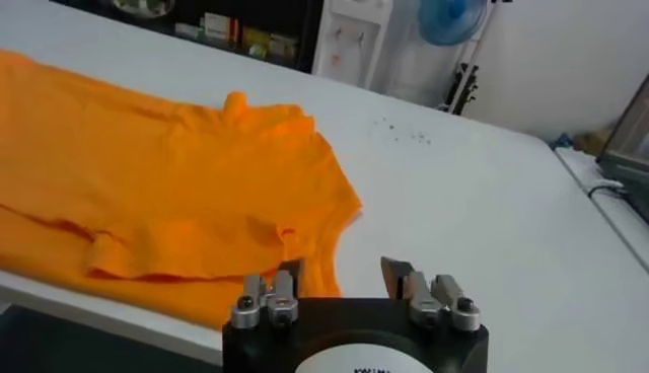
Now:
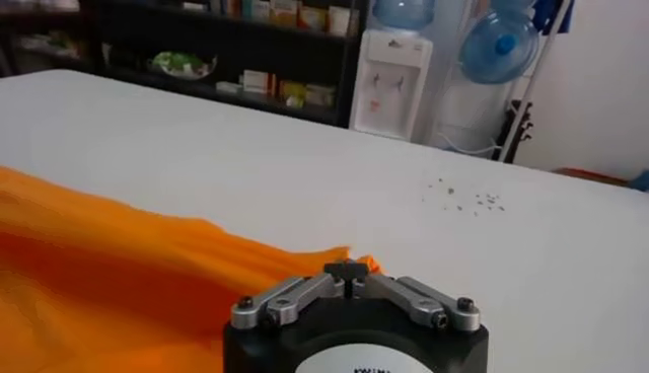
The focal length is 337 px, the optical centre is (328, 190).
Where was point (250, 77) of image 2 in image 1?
[212, 20]
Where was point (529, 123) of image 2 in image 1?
[475, 85]
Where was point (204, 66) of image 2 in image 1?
[161, 5]
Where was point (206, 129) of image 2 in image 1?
[183, 65]
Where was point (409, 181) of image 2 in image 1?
[359, 119]
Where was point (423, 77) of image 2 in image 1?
[382, 35]
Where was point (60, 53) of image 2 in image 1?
out of view
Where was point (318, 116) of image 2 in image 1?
[281, 66]
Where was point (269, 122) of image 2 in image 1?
[240, 63]
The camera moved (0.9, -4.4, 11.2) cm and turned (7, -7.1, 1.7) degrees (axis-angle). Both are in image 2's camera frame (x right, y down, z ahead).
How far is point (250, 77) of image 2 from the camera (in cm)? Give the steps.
In image 1: (212, 20)
Lens distortion: small
Corrected for the turn = (212, 20) rotated by (-7, 7.1, -1.7) degrees = (258, 76)
Shift in x = 258 - 250 = 8 px, too small to triangulate
Depth by eye: about 185.2 cm
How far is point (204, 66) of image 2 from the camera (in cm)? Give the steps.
In image 1: (161, 5)
Lens distortion: small
Corrected for the turn = (161, 5) rotated by (-7, 7.1, -1.7) degrees = (213, 67)
Shift in x = 213 - 204 = 9 px, too small to triangulate
Depth by eye: about 192.5 cm
